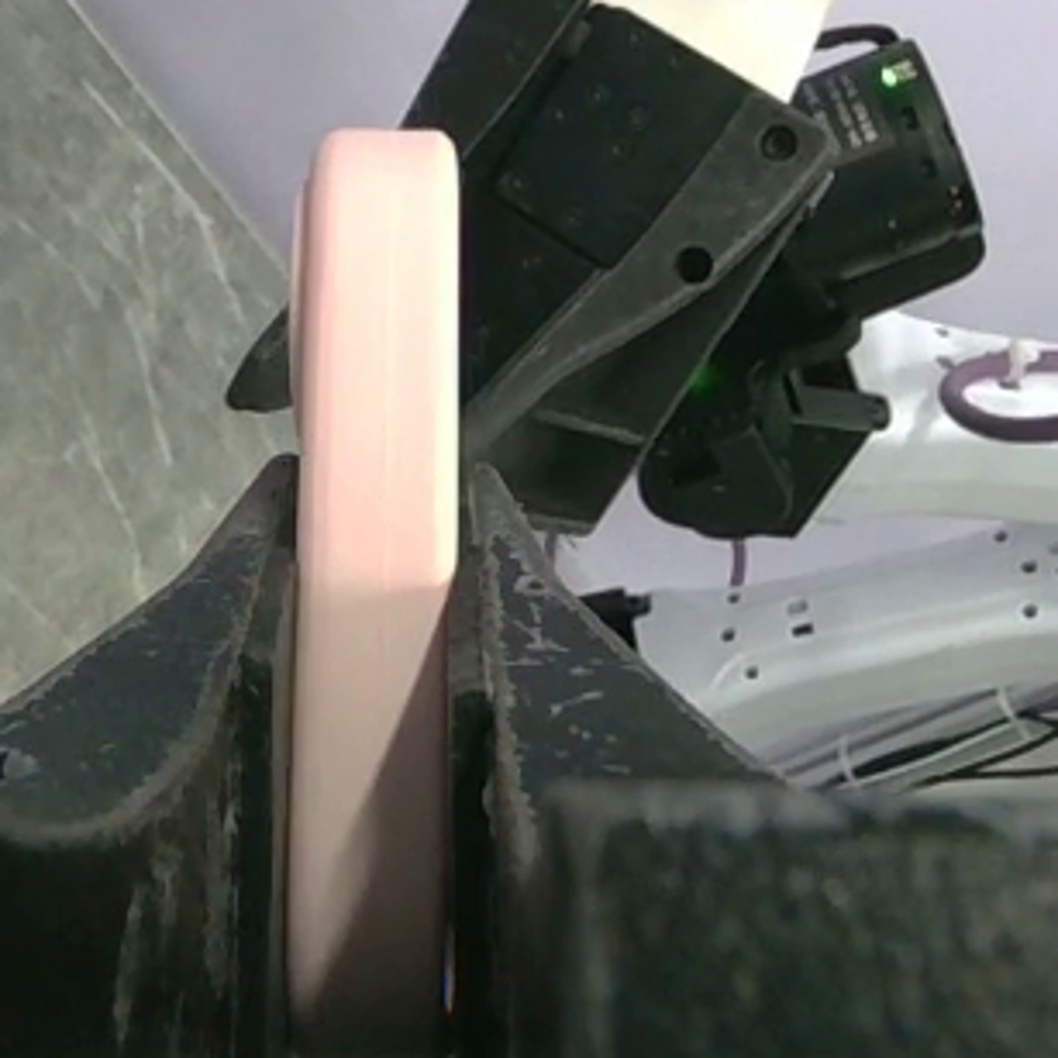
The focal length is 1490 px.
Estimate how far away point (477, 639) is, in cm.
10.0
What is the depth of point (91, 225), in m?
0.729
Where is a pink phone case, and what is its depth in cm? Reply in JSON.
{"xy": [373, 267], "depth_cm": 11.2}
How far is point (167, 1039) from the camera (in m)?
0.062
